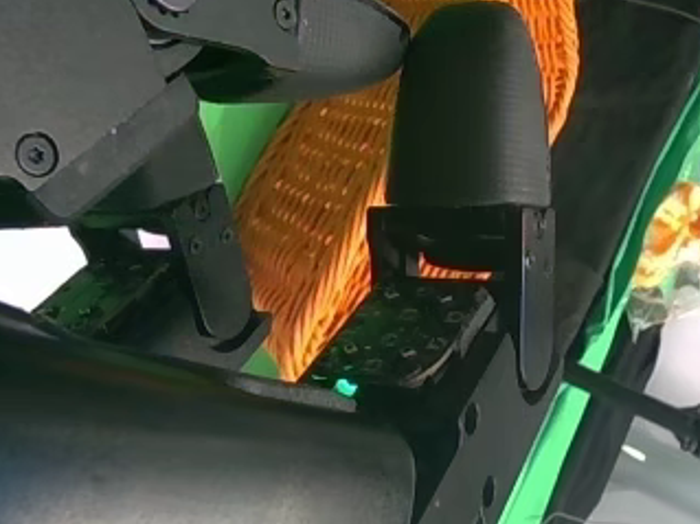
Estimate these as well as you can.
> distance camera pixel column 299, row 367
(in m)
Around 0.366 m.
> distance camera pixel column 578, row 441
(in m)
Around 1.056 m.
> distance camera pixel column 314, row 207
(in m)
Around 0.393 m.
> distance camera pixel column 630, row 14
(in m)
Around 0.985 m.
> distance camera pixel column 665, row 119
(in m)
Around 0.944 m.
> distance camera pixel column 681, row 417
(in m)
Around 0.813 m.
